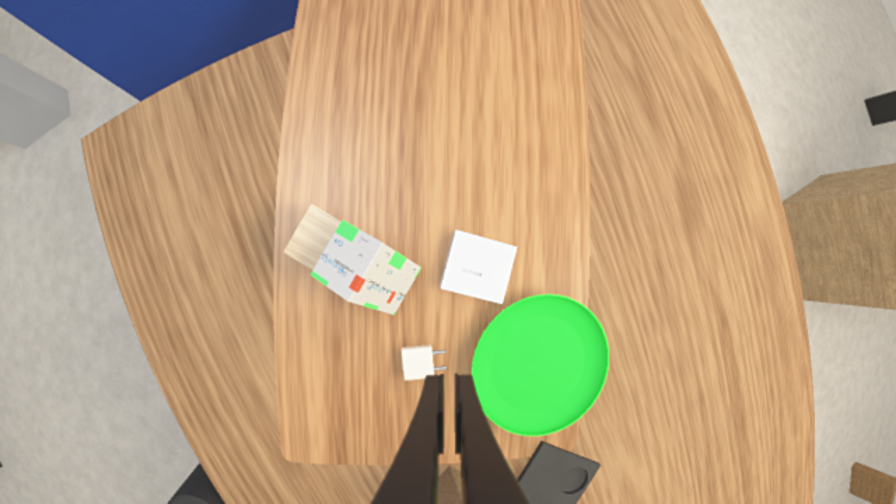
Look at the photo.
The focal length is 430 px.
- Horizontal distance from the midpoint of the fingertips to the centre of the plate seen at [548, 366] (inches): 7
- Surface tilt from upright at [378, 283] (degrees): 29
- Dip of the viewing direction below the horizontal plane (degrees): 81
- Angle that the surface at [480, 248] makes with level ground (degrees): 0
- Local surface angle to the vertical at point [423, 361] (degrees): 90
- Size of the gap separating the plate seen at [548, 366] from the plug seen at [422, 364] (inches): 1
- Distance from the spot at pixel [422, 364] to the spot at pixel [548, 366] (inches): 6
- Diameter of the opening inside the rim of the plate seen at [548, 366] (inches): 7
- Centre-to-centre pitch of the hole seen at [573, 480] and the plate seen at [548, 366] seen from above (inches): 7
